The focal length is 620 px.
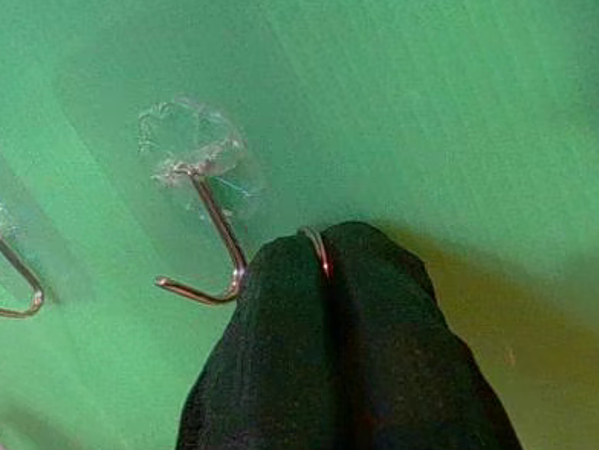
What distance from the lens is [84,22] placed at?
0.103m

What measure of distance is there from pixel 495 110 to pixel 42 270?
138 millimetres

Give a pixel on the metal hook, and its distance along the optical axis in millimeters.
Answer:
[229,242], 118 millimeters

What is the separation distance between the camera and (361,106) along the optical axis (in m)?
0.089

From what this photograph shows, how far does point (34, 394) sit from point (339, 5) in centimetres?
22.8

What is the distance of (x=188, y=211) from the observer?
12.1cm

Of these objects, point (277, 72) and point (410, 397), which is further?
point (277, 72)

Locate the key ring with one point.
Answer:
(314, 241)

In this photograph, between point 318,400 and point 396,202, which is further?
point 396,202

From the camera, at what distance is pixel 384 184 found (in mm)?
95

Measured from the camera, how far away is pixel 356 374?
7.0 centimetres

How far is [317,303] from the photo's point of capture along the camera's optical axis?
0.081 meters

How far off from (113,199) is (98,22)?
0.042 meters

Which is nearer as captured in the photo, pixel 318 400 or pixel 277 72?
pixel 318 400

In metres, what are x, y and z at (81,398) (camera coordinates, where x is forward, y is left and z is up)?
(0.222, 0.079, -0.062)

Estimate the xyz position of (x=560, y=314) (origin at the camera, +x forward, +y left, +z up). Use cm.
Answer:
(9.5, -3.9, -1.3)

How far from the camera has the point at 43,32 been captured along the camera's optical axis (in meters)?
0.110

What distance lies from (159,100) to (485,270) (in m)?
0.061

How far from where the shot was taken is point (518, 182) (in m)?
0.084
